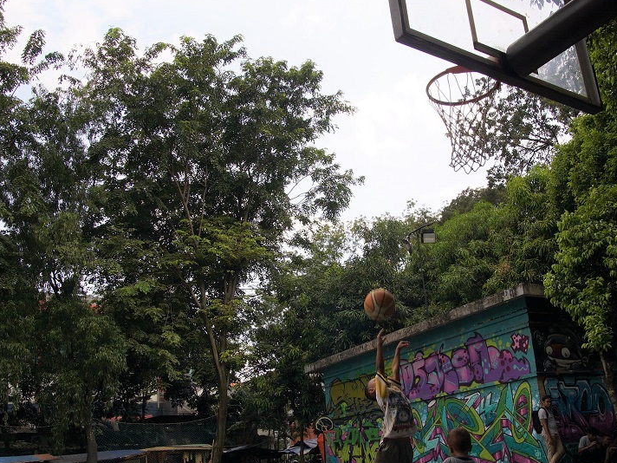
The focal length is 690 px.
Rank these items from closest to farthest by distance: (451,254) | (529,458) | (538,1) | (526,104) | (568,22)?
(568,22) < (538,1) < (526,104) < (529,458) < (451,254)

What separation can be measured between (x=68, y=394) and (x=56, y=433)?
1.99 meters

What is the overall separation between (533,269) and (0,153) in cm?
2070

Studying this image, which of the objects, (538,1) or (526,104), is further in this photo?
(526,104)

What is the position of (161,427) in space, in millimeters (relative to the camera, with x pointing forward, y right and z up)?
(32513, -6851, -9278)

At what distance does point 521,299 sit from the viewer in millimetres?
16544

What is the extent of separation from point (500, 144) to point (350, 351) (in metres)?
15.9

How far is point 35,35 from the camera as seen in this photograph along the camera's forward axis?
95.2 feet

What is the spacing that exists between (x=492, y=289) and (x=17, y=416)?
23473 millimetres

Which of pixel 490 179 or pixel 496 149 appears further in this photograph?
pixel 490 179

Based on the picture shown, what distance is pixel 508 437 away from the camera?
1676 cm

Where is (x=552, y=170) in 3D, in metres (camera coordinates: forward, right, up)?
(18.10, 6.56, 1.63)

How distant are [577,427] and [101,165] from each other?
23450 millimetres

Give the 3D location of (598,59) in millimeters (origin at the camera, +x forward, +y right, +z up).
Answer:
(11544, 4943, 2919)

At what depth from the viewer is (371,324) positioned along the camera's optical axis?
89.8 feet

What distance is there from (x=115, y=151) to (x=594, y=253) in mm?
23079

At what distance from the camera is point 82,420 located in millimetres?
28001

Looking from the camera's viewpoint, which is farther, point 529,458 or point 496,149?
point 529,458

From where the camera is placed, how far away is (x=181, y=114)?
31.9 metres

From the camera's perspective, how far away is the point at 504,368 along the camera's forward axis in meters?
17.1

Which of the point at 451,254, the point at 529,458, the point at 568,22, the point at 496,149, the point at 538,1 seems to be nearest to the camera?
the point at 568,22

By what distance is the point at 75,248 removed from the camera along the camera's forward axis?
91.3 feet

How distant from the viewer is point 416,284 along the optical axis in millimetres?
27659
